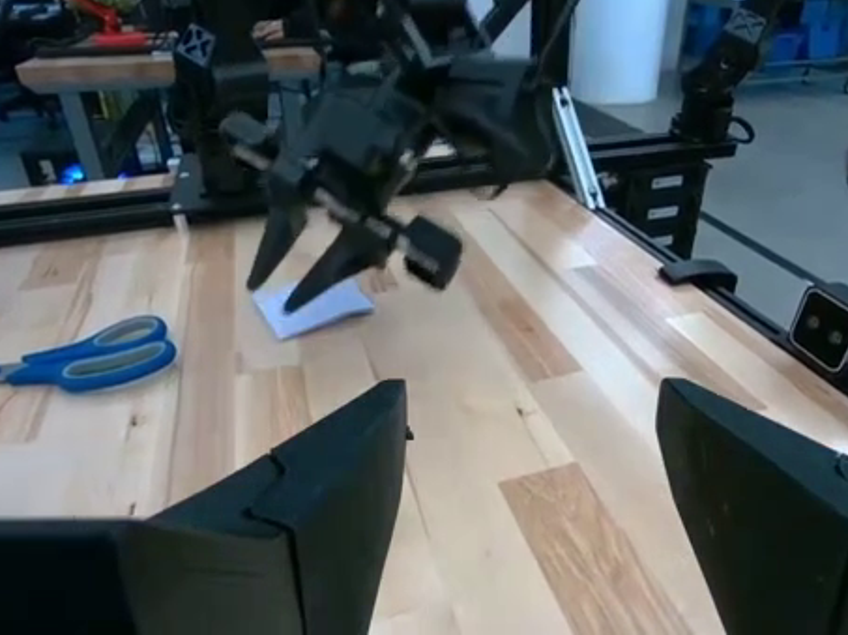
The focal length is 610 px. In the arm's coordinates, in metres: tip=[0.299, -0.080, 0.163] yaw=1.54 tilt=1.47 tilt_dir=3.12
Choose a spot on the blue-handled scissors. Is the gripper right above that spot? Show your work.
Blue-handled scissors: pixel (130, 351)
Where the gripper would land: below the picture
Gap right in the picture ≈ -0.252 m
Gap up in the picture ≈ 0.261 m
Picture right, in the arm's axes = (cos(yaw), sin(yaw)) = (cos(1.54), sin(1.54)) = (0.031, 1.000)
Picture up, in the arm's axes = (-sin(yaw), cos(yaw)) = (-1.000, 0.031)
Move = gap right * picture right + gap up * picture up = -0.252 * (0.031, 1.000) + 0.261 * (-1.000, 0.031) = (-0.269, -0.244) m
Goal = tip + move = (0.299, -0.080) + (-0.269, -0.244) = (0.030, -0.324) m
Length of the move = sqrt((-0.269)^2 + (-0.244)^2) = 0.363 m
Lined up (within 0.02 m)? 0.363 >= 0.02, so no
